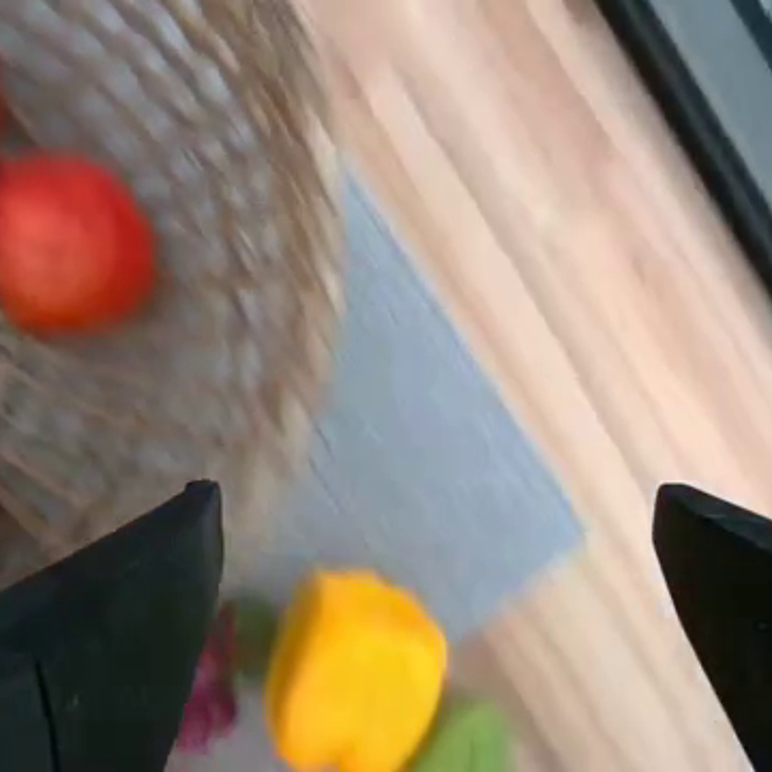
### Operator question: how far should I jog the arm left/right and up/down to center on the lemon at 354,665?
2.4 cm left; 14.7 cm down

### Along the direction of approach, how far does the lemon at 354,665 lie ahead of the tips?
around 12.7 cm

